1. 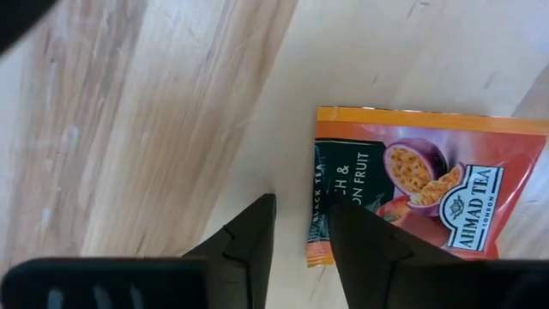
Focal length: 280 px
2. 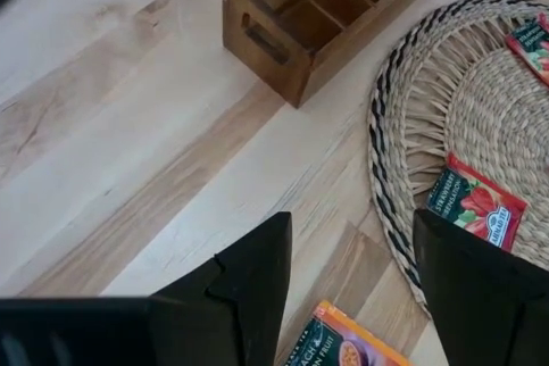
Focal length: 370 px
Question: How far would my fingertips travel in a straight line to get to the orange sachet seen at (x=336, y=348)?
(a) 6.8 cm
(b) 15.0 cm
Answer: b

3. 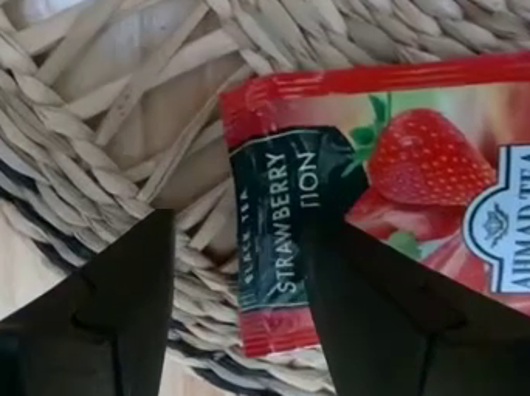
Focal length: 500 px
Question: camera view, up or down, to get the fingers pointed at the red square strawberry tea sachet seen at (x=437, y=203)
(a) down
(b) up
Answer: b

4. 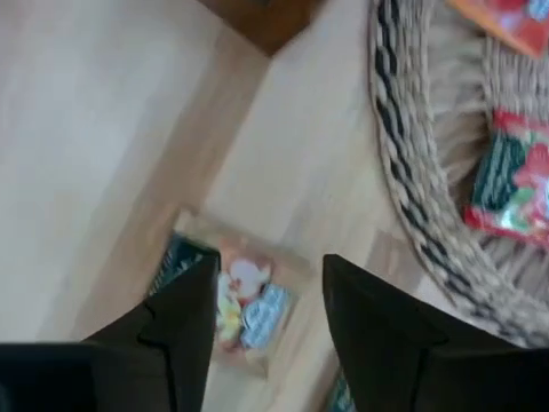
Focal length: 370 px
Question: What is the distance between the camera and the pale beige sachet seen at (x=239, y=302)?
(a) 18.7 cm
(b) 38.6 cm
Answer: a

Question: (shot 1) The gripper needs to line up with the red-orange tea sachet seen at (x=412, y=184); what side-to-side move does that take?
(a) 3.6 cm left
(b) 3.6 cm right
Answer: b

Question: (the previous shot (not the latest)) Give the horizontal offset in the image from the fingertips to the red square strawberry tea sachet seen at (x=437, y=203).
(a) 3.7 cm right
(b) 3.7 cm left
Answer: a

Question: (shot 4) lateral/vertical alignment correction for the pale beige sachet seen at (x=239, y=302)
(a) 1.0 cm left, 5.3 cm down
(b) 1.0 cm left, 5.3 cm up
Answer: a

